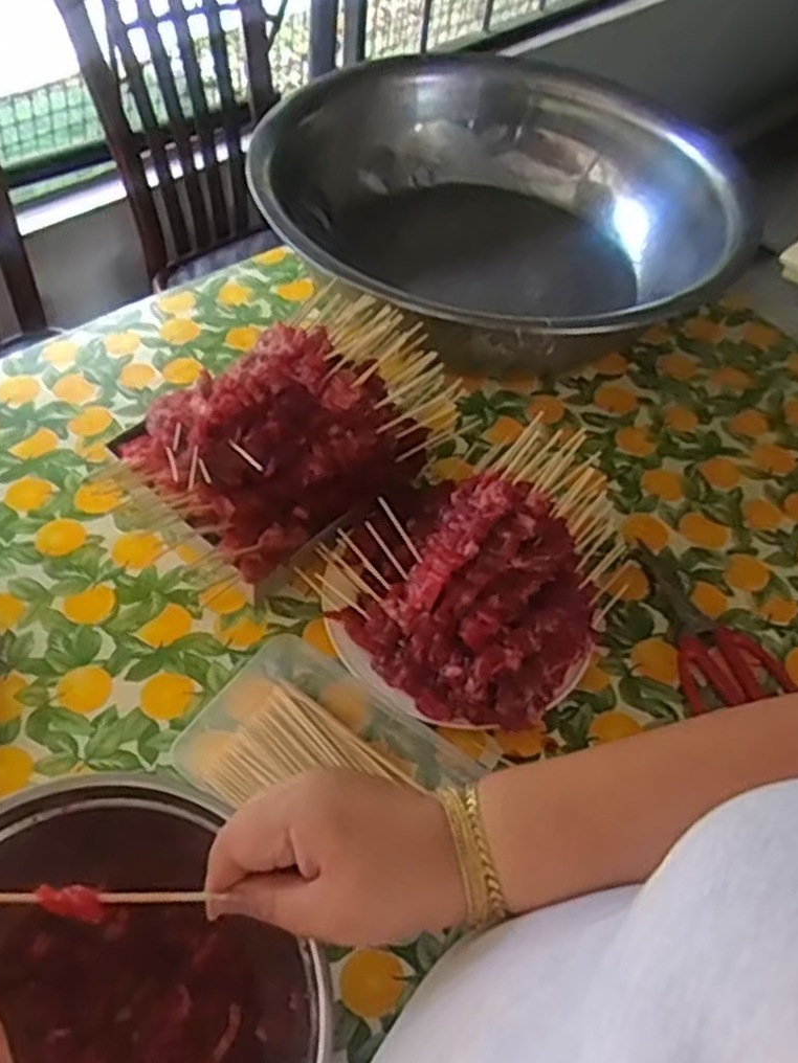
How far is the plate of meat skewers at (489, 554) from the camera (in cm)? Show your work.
Endpoints: (341, 660), (617, 512)
True size ~ 29.4 cm
Apparent size = sqrt((617 - 341)**2 + (660 - 512)**2) = 313 px
Focal length ~ 830 px
Distance from the camera = focal length * true size / apparent size = 830 * 29.4 / 313 = 78.0 cm
